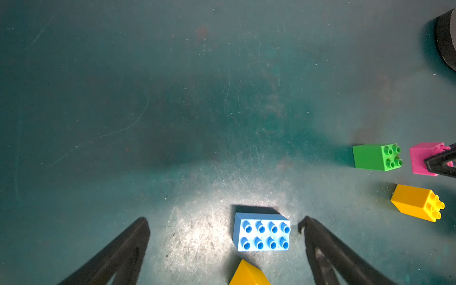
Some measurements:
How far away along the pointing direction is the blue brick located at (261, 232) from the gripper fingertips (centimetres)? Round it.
5
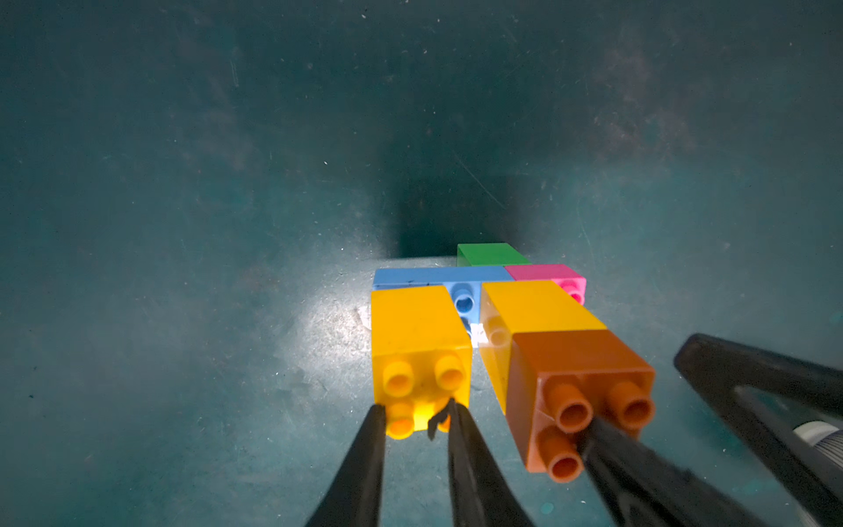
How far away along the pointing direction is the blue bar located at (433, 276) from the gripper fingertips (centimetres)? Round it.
5
